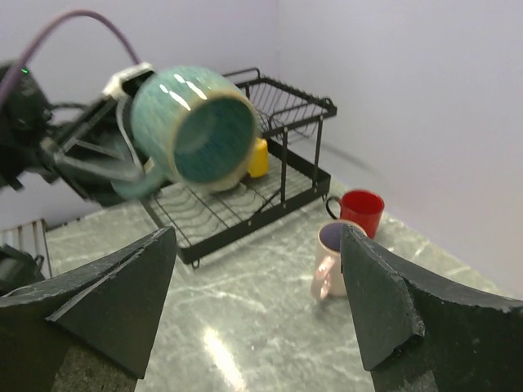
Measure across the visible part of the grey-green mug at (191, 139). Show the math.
Real size ≈ 10.6 cm
Edge pixels: (131, 125), (250, 154)
Apparent size = √((250 − 131)² + (154 − 125)²) = 122 px
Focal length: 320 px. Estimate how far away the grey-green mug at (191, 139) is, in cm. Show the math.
Distance from the camera = focal length × real size / apparent size = 320 × 10.6 / 122 = 27.8 cm
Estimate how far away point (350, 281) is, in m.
0.128
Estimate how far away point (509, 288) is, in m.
0.594
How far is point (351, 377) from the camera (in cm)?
48.0
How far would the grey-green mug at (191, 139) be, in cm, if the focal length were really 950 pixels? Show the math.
Distance from the camera = focal length × real size / apparent size = 950 × 10.6 / 122 = 82.5 cm
